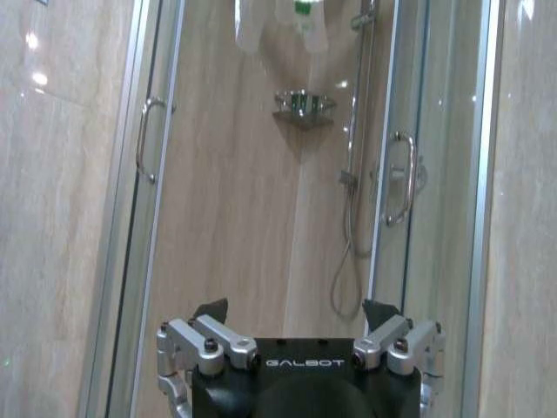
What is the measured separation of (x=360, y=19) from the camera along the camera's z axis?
4.110 ft

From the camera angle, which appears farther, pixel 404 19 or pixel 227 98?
pixel 227 98

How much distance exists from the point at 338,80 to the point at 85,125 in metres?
1.076

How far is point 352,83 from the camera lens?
1.320 meters

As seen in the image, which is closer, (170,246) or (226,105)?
(170,246)

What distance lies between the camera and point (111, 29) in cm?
102.3

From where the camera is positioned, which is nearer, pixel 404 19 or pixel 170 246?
pixel 404 19

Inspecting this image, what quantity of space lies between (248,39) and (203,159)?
0.743m

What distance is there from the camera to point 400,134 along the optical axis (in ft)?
2.089

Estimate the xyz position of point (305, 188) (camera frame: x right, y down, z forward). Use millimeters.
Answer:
(130, -96, 1495)

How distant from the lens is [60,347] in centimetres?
95.2

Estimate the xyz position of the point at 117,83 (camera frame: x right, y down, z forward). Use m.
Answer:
(-0.597, -0.354, 1.036)

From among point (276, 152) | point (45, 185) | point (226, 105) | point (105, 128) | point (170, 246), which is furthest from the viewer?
point (276, 152)

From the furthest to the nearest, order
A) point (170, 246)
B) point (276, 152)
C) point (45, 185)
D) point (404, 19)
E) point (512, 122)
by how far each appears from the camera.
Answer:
point (276, 152) → point (170, 246) → point (45, 185) → point (512, 122) → point (404, 19)

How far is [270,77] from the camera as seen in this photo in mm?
1438

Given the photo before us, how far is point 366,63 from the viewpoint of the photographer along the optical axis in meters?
1.243

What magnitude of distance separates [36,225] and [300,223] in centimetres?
105.7

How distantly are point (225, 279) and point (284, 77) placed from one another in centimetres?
82.8

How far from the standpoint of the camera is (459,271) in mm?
860

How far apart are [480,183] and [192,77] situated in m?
1.083

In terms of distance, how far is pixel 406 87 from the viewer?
2.078 feet

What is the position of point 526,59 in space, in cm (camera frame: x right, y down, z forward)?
(69.4, -32.4, 80.4)

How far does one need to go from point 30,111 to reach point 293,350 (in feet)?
3.741
